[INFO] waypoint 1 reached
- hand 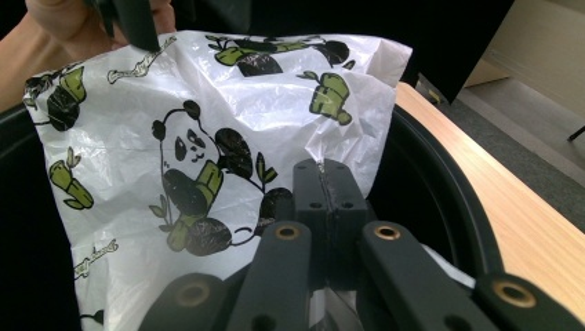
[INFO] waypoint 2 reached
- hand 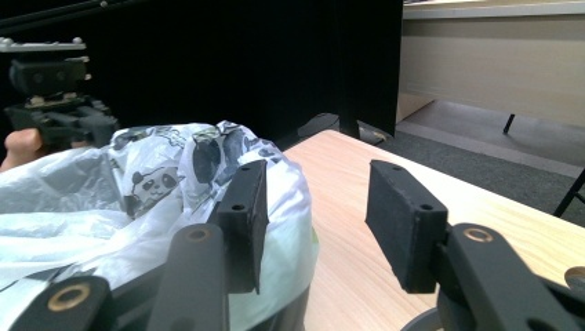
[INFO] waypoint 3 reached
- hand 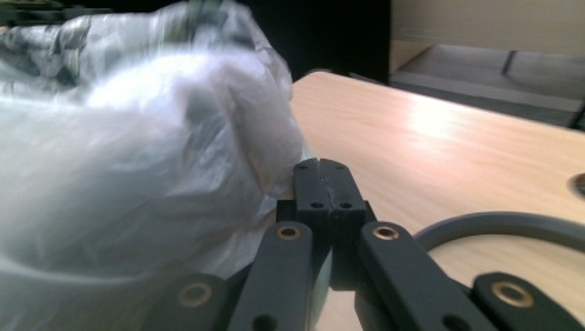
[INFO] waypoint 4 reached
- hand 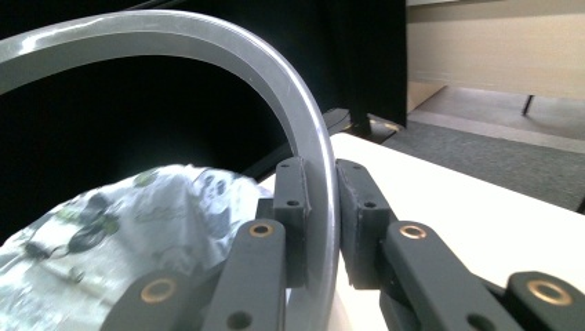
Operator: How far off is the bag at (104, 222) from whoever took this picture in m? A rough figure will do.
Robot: 0.21 metres
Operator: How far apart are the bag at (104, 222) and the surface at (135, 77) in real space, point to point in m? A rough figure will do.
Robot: 1.13 metres
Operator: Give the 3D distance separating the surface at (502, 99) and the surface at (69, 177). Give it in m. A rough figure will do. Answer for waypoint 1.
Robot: 2.19 metres
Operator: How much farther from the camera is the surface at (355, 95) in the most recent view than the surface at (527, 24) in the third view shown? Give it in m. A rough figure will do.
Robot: 0.53 metres
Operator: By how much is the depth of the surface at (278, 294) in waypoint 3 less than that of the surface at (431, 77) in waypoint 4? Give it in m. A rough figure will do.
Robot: 1.62 metres
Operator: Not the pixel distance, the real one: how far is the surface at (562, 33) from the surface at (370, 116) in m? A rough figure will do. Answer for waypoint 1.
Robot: 1.64 metres
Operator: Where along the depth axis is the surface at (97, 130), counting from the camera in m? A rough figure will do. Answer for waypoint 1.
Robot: 0.16 metres
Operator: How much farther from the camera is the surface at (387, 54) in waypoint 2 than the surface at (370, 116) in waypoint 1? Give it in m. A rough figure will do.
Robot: 1.24 metres
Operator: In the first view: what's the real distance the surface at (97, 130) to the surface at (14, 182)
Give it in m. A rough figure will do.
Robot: 0.06 metres
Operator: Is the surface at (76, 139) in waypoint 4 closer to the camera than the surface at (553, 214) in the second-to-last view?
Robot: No
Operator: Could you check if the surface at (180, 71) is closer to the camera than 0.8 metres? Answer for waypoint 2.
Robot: No
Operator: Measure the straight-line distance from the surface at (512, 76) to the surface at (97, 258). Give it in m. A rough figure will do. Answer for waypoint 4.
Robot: 1.67 metres
